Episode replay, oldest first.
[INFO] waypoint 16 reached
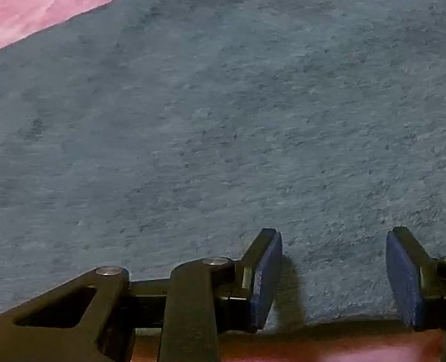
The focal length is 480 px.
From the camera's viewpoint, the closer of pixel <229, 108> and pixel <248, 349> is pixel <248, 349>.
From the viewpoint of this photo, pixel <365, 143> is 7.4 in away.
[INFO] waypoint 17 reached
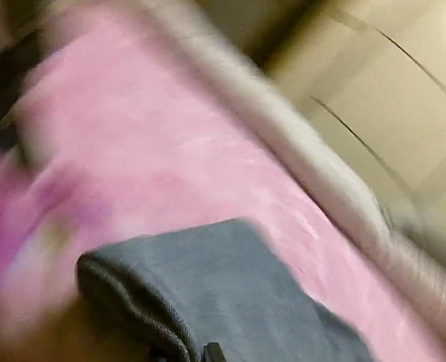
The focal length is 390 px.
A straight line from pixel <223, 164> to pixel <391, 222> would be 21.7 in long.
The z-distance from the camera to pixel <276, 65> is 96.2 in.
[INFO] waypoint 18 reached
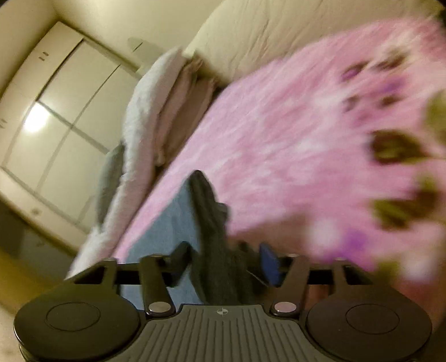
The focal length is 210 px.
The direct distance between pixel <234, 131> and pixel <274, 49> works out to 11.4 in.
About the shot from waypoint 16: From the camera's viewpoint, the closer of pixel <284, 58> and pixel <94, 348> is pixel <94, 348>.
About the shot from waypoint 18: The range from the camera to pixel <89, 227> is 79.5 in.
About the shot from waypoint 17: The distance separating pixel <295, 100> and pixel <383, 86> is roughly 22.0 in.
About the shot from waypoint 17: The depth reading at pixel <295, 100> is 94.4 in.
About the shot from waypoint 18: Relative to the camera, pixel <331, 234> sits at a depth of 6.4 in.
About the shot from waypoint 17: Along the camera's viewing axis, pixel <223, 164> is 22.6 in out.
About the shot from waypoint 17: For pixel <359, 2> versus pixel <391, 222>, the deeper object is pixel <359, 2>.
